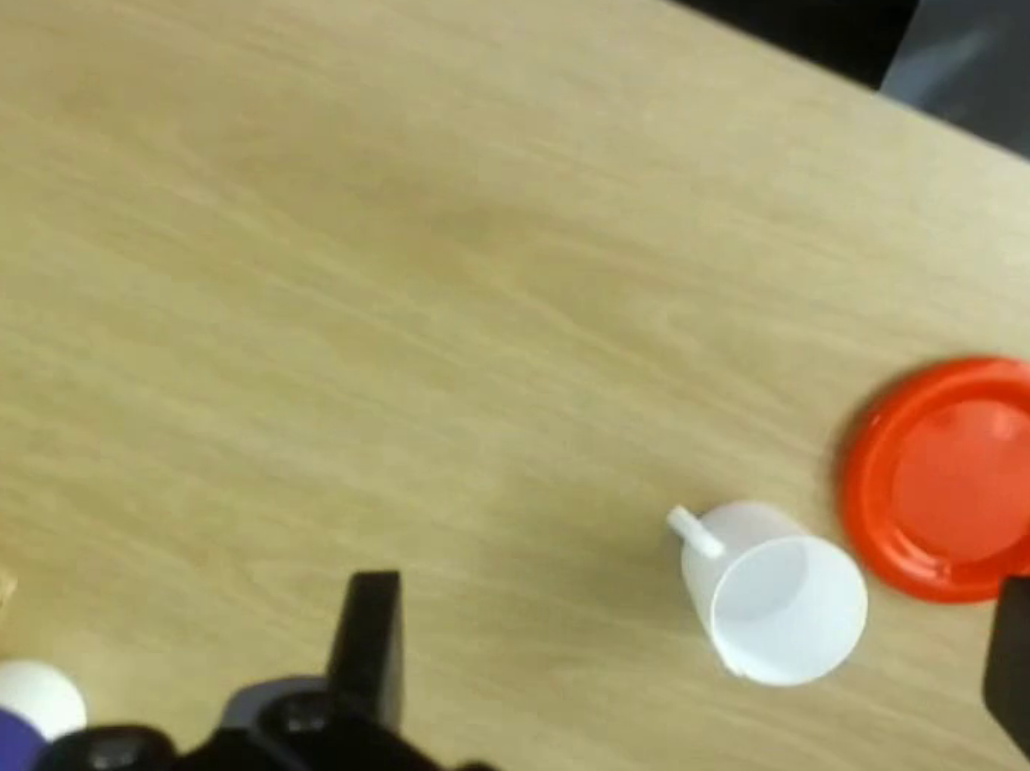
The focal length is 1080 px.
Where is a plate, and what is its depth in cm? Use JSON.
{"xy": [970, 479], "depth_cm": 56.9}
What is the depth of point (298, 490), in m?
0.561
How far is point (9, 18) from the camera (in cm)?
50.7
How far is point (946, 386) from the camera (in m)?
0.551
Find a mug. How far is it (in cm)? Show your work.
Position in the image: (784, 609)
Endpoints: (747, 501), (808, 683)
Apparent span = sqrt((808 - 747)**2 + (683 - 501)**2) = 192 px
Actual span ~ 9.5 cm
Distance = focal length * actual span / apparent span = 1080 * 9.5 / 192 = 53.4 cm
